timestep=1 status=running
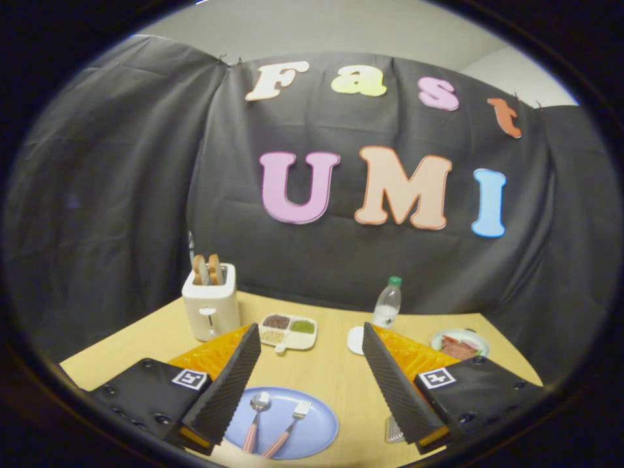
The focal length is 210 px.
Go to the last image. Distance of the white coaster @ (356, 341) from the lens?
47.1cm
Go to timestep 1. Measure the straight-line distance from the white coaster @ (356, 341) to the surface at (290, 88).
109.5cm
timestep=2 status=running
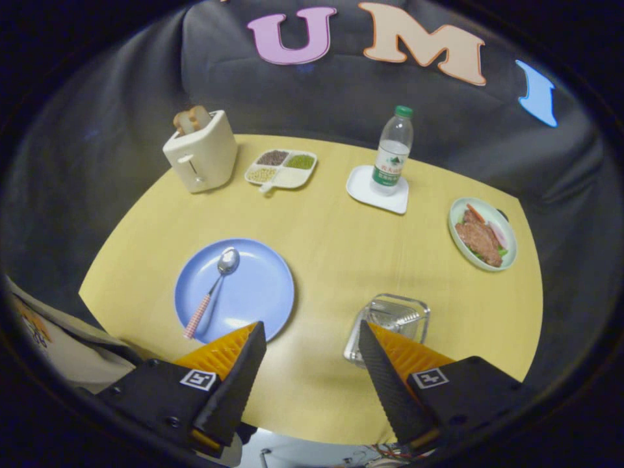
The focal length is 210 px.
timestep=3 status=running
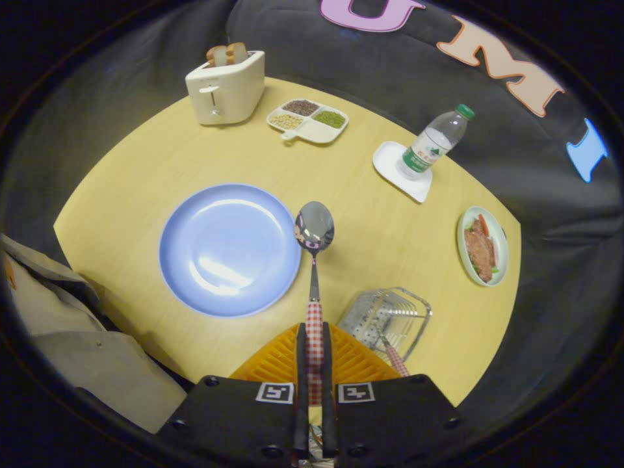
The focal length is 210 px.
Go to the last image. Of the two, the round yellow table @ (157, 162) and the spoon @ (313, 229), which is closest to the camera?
the spoon
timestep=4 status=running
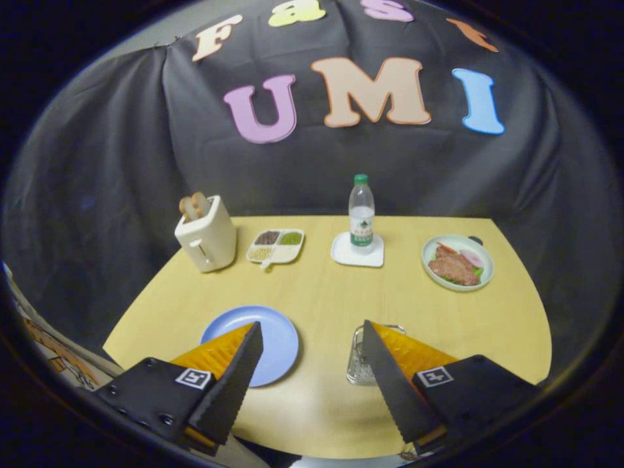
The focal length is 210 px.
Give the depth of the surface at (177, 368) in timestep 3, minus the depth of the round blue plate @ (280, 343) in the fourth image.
-12.8cm
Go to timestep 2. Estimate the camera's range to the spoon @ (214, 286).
31.9cm
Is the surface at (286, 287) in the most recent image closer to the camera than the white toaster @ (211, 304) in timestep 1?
no
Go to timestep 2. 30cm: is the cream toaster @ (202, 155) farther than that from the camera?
yes
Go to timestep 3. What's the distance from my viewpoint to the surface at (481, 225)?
36.2cm
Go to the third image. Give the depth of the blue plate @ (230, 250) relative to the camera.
29.6cm
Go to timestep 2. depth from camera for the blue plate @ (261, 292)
32.3cm
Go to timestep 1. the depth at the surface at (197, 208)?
86.5cm
